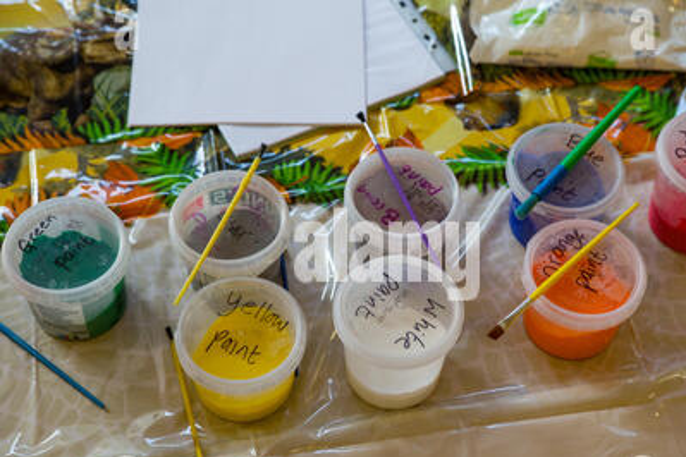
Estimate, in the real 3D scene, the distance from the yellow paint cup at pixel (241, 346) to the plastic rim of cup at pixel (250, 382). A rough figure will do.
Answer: 0.04 metres
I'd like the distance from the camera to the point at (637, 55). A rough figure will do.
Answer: 1.16 metres
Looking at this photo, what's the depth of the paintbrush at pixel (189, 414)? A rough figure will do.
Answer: 0.99 metres
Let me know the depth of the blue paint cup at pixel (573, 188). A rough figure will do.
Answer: 1.05 metres
